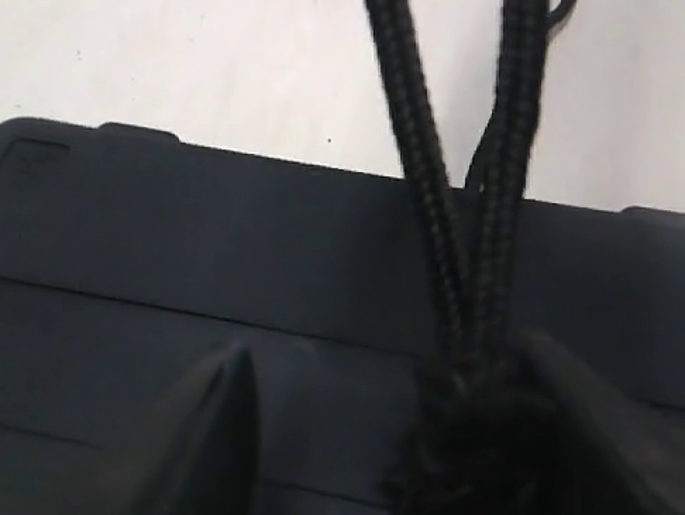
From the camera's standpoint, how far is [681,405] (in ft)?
0.572

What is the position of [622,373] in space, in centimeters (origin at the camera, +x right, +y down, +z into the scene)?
(7.3, 3.0, 18.0)

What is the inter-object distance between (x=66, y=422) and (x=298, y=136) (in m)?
0.165

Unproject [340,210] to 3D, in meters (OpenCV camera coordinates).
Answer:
(-0.001, -0.014, 0.211)

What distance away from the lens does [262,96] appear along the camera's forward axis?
0.319 metres

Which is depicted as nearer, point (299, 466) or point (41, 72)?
point (299, 466)

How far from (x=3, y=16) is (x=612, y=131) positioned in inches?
11.73

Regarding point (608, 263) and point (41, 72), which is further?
point (41, 72)

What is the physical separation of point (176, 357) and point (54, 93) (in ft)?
0.623

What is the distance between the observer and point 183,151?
8.87 inches

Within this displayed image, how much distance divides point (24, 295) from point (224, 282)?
5.5 centimetres

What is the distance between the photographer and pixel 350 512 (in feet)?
0.539

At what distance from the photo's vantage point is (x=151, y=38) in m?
0.341

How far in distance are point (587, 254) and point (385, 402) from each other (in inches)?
2.92

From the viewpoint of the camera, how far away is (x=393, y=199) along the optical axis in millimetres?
212

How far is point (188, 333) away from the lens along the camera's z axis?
0.190 m

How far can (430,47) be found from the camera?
13.15 inches

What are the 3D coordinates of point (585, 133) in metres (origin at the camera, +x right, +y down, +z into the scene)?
(0.107, -0.055, 0.301)

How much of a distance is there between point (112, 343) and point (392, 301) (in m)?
0.076

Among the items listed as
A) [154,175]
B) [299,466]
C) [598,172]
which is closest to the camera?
[299,466]

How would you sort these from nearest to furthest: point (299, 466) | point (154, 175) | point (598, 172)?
point (299, 466) < point (154, 175) < point (598, 172)

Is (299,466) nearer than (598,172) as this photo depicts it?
Yes

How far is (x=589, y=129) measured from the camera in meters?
0.303
